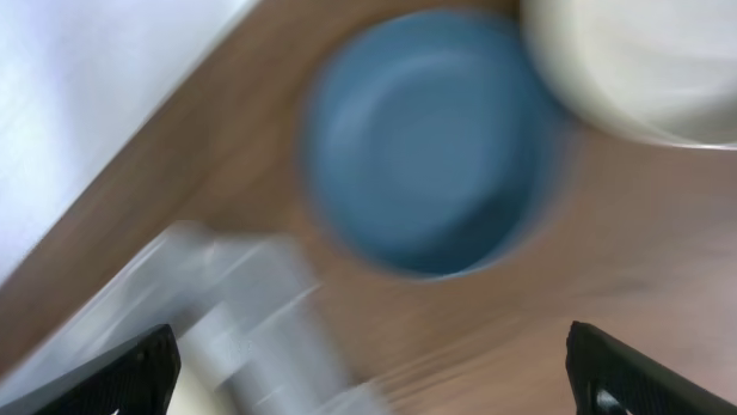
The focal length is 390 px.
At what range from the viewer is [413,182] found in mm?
350

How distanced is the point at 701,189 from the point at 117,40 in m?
0.494

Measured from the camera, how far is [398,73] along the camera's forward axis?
0.346 m

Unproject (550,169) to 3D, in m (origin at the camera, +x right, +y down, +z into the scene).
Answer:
(0.145, -0.031, 0.310)

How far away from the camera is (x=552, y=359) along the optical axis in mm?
316

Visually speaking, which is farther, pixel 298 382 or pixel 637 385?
pixel 298 382

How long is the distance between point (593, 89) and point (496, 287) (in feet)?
0.571

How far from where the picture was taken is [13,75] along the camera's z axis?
1.073ft

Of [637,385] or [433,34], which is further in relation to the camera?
[433,34]

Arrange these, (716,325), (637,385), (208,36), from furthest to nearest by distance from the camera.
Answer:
(208,36) → (716,325) → (637,385)

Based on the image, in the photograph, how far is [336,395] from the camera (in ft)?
1.283

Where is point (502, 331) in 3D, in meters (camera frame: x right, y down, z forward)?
(0.113, 0.105, 0.330)

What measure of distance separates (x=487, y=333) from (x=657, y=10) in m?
0.278

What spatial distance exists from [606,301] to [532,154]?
0.417 ft

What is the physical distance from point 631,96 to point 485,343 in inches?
8.92

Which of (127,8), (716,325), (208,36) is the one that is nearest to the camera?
(716,325)

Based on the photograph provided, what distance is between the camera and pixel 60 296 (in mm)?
561

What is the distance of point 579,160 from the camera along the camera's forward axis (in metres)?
0.303

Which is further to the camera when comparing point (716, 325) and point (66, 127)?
point (66, 127)

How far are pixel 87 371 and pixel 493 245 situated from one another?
299 mm

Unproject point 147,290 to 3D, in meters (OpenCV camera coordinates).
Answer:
(-0.280, 0.105, 0.485)

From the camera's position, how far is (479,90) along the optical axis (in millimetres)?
324

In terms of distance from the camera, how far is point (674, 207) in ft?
0.925
